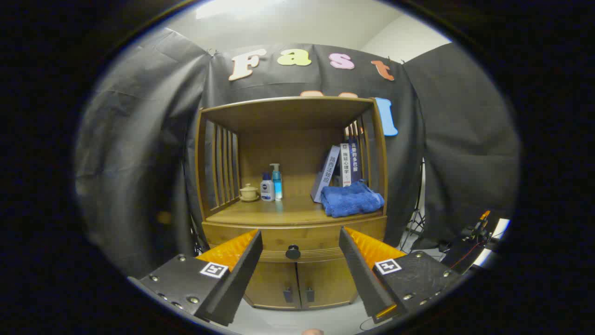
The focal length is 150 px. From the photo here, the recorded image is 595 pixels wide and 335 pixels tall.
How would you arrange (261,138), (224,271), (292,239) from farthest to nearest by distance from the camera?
(261,138) → (292,239) → (224,271)

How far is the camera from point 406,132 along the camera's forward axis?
0.725m

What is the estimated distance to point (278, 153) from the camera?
0.682 metres

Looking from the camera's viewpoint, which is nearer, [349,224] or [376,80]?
[349,224]

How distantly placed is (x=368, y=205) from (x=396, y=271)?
317 mm

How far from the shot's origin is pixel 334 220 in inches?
13.64

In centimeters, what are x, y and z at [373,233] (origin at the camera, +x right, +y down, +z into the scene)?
(19.1, 18.2, 34.0)

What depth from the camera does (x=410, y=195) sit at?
777 millimetres

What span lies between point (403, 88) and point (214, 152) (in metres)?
1.179

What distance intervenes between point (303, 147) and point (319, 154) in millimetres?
80

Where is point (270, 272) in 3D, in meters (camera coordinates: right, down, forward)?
(-0.084, 0.315, 0.332)

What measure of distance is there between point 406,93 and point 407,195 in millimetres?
783

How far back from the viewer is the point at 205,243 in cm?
66.3

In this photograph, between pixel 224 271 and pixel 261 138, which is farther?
pixel 261 138

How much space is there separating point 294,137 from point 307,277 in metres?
0.628

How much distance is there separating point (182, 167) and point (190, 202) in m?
0.217

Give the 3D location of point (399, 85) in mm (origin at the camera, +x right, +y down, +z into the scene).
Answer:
(672, -683, 693)

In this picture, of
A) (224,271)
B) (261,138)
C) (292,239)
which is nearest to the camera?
(224,271)

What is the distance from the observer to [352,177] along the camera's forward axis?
0.521m

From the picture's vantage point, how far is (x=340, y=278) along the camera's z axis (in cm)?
33.7

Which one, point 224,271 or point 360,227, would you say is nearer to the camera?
point 224,271

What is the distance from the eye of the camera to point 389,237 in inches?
31.56

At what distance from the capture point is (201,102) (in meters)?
0.636
